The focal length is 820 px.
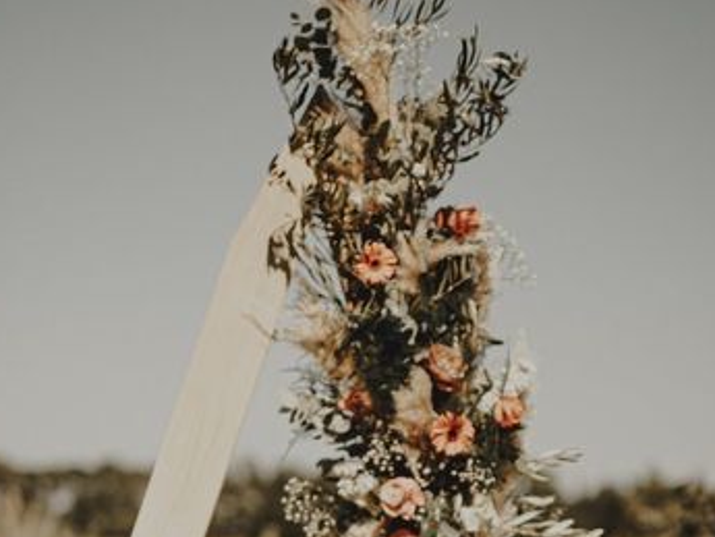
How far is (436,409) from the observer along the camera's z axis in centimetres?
214

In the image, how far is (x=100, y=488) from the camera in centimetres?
2923

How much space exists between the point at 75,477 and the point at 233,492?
7176 millimetres

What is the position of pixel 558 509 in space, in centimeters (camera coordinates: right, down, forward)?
(54, 65, 220)

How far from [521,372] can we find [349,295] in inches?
19.5

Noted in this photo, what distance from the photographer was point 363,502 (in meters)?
2.07

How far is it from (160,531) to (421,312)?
2.72 ft

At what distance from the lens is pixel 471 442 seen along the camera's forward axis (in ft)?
6.79

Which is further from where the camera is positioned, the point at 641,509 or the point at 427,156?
the point at 641,509

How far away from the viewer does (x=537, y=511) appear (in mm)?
2119

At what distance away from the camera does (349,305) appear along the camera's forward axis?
2084mm

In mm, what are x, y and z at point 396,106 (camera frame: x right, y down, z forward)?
(105, -427, 2139)

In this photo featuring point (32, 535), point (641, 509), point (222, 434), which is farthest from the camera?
point (641, 509)

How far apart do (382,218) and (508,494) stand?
789 millimetres

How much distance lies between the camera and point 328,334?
2.06m

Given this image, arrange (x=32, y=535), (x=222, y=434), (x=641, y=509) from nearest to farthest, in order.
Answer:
(x=222, y=434)
(x=32, y=535)
(x=641, y=509)

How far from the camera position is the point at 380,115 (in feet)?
6.91

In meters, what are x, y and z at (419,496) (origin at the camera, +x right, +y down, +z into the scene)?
(0.15, 0.56, 2.01)

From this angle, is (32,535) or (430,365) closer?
(430,365)

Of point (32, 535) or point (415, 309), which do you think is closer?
point (415, 309)

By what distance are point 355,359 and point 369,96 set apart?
2.22 ft

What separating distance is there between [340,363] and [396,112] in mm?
670

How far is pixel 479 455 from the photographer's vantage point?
2108mm
